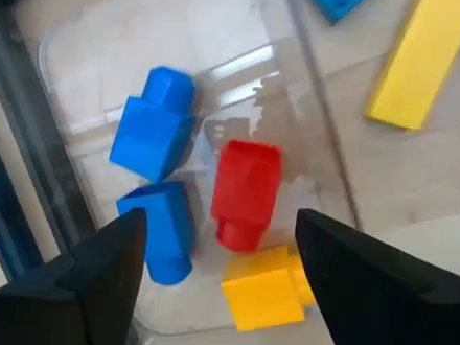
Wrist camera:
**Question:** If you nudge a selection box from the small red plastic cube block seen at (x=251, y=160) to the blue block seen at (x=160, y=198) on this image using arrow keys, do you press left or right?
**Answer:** Left.

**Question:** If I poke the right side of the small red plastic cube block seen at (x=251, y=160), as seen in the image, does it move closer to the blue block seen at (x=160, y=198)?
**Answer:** Yes.

